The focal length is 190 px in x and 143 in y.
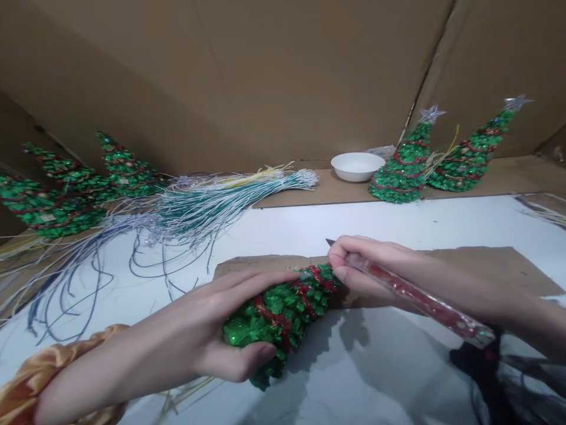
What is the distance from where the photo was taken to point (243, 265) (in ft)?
0.955

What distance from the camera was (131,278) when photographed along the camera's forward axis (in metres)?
0.308

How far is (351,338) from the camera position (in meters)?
0.196

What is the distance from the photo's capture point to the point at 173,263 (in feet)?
1.040

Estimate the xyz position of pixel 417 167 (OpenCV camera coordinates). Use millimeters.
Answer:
(222, -99, 286)

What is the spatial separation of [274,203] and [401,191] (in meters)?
0.247

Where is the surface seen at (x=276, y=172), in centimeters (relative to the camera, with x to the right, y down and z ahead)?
(-1.4, -12.6, 44.3)

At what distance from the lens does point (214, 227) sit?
1.202ft

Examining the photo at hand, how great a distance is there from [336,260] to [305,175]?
0.978 feet

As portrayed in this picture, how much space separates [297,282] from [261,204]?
251 mm

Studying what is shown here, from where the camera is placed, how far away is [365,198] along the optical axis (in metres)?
0.369

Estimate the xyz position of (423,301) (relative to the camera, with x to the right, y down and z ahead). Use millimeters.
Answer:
(81, 68, 100)

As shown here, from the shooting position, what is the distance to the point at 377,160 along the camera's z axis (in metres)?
0.403

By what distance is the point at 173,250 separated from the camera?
13.38 inches

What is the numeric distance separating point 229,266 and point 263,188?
21.6 cm

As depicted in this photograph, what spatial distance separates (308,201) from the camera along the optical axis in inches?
15.08

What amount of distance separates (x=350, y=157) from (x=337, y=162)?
0.114 feet
